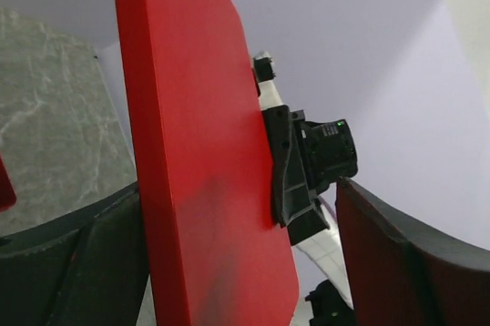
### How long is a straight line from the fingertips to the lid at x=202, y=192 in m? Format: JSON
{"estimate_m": 0.020}

